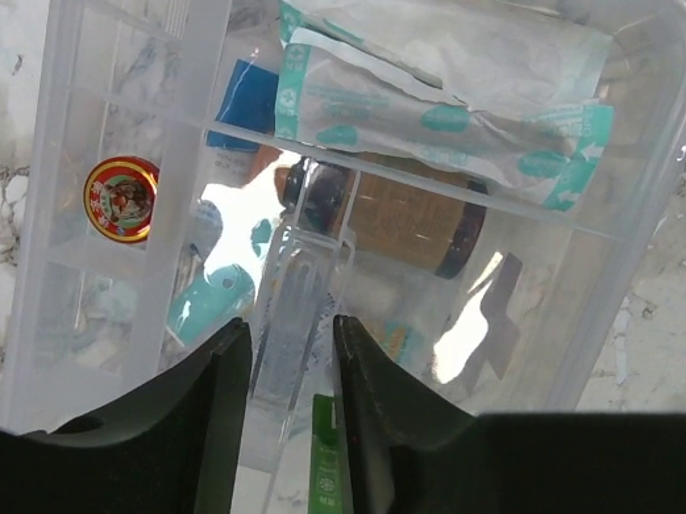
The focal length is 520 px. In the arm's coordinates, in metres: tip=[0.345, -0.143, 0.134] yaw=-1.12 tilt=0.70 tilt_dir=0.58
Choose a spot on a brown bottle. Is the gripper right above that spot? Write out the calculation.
Brown bottle: pixel (403, 221)
Spot straight below the gripper: (323, 259)
Gap right in the picture ≈ 0.038 m
Gap up in the picture ≈ 0.022 m
Picture right, in the arm's axes = (cos(yaw), sin(yaw)) = (cos(-1.12), sin(-1.12)) = (0.436, -0.900)
Picture up, in the arm's axes = (-sin(yaw), cos(yaw)) = (0.900, 0.436)
Move = gap right * picture right + gap up * picture up = 0.038 * (0.436, -0.900) + 0.022 * (0.900, 0.436) = (0.036, -0.025) m
Goal = tip + move = (0.345, -0.143) + (0.036, -0.025) = (0.381, -0.168) m
Length of the move = sqrt(0.036^2 + (-0.025)^2) = 0.044 m
Lined up (within 0.02 m)? 0.044 >= 0.02, so no
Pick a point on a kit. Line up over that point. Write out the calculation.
Kit: pixel (680, 34)
Spot straight below the gripper: (323, 259)
Gap right in the picture ≈ 0.093 m
Gap up in the picture ≈ 0.076 m
Picture right, in the arm's axes = (cos(yaw), sin(yaw)) = (cos(-1.12), sin(-1.12)) = (0.436, -0.900)
Picture up, in the arm's axes = (-sin(yaw), cos(yaw)) = (0.900, 0.436)
Move = gap right * picture right + gap up * picture up = 0.093 * (0.436, -0.900) + 0.076 * (0.900, 0.436) = (0.109, -0.051) m
Goal = tip + move = (0.345, -0.143) + (0.109, -0.051) = (0.454, -0.194) m
Length of the move = sqrt(0.109^2 + (-0.051)^2) = 0.120 m
Already lined up (within 0.02 m)? 0.120 >= 0.02, so no
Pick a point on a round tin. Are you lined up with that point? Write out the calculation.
Round tin: pixel (121, 199)
Spot straight below the gripper: (323, 259)
Gap right in the picture ≈ -0.050 m
Gap up in the picture ≈ 0.036 m
Picture right, in the arm's axes = (cos(yaw), sin(yaw)) = (cos(-1.12), sin(-1.12)) = (0.436, -0.900)
Picture up, in the arm's axes = (-sin(yaw), cos(yaw)) = (0.900, 0.436)
Move = gap right * picture right + gap up * picture up = -0.050 * (0.436, -0.900) + 0.036 * (0.900, 0.436) = (0.011, 0.061) m
Goal = tip + move = (0.345, -0.143) + (0.011, 0.061) = (0.356, -0.082) m
Length of the move = sqrt(0.011^2 + 0.061^2) = 0.062 m
Lined up (within 0.02 m)? 0.062 >= 0.02, so no
